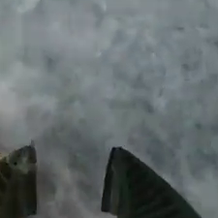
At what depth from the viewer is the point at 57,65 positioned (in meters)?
0.126

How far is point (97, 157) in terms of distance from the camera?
13.5 centimetres

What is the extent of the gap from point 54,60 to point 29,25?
0.040ft

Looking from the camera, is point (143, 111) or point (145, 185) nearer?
point (145, 185)

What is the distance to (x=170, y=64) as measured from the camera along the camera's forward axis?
0.132 meters

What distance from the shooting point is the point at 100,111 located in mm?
131

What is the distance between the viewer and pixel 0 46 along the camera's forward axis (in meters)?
0.122

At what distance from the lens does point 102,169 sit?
0.136m

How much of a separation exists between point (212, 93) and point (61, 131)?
0.152ft

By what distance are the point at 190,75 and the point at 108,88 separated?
0.081ft

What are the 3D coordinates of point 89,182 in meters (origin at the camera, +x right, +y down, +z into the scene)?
(-0.006, 0.023, 0.137)

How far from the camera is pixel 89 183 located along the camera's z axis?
137 millimetres

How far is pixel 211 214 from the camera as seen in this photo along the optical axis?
0.146 meters

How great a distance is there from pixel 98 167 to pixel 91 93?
0.077ft

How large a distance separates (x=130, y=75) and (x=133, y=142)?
0.021 m

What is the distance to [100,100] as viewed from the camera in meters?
0.131

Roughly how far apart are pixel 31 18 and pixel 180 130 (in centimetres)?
5.6

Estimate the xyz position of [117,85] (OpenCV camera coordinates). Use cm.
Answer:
(0.3, -0.7, 13.0)

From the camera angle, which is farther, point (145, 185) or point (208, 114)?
point (208, 114)

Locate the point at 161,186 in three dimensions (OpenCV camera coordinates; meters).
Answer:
(0.013, 0.019, 0.112)
